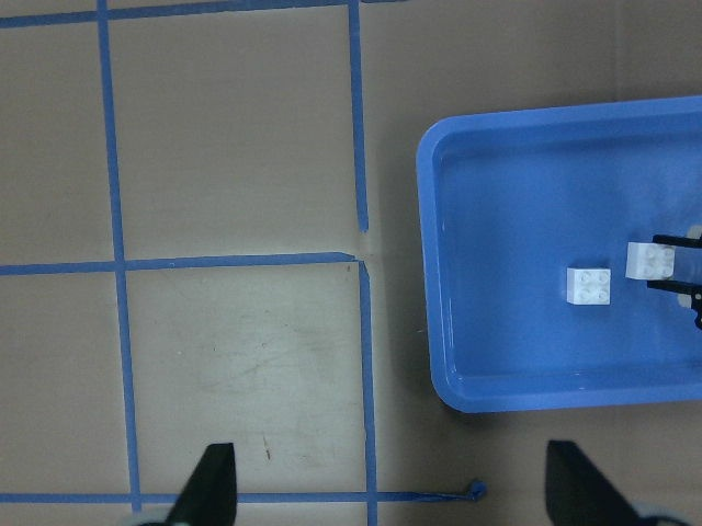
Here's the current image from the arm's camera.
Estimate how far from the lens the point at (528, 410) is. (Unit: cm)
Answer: About 46.1 centimetres.
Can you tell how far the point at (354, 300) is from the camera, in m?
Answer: Roughly 0.493 metres from the viewpoint.
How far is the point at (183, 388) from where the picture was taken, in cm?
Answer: Close to 50.8 centimetres.
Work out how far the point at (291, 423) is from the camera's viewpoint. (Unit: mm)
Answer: 505 millimetres from the camera.
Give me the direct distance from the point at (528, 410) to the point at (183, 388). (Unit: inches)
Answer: The distance is about 13.0 inches.
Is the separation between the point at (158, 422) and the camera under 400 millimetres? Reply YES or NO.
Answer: NO.
